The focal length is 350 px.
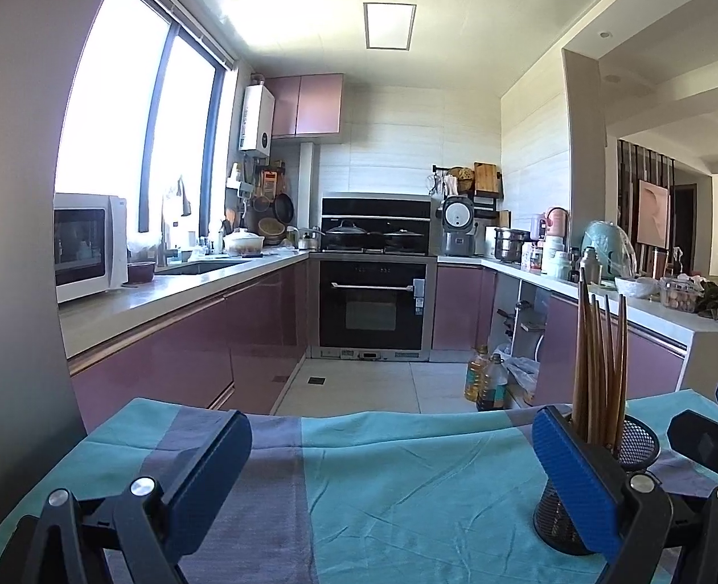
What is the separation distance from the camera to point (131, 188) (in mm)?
1399

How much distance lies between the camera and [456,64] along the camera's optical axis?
2.191 meters

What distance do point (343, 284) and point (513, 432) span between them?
218.2 centimetres

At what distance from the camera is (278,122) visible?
101.34 inches

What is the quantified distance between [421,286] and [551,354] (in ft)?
4.056

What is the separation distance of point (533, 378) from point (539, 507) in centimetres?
149.7

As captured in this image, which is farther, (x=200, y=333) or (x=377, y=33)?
(x=377, y=33)

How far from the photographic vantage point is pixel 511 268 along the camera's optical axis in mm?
1812

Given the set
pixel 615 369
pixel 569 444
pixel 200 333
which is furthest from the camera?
pixel 200 333

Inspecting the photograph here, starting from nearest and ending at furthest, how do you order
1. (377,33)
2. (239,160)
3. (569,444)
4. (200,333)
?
(569,444)
(200,333)
(377,33)
(239,160)

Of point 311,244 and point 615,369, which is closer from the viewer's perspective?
point 615,369

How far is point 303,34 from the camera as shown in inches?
72.80

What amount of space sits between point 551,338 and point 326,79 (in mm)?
2517

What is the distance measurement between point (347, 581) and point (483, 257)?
2569mm

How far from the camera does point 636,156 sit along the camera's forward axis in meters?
2.527

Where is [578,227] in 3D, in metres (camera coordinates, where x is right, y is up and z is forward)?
(1.219, 0.381, 1.670)

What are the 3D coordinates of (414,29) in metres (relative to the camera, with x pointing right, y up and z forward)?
(0.307, 1.683, 1.758)

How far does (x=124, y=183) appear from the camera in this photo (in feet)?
4.381

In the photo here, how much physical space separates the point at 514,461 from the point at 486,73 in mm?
2846

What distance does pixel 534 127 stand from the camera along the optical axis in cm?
205.7

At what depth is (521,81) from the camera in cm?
216.0

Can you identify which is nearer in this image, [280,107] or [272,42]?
[272,42]

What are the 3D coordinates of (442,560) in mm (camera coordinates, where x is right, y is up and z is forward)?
(57, -196, 196)
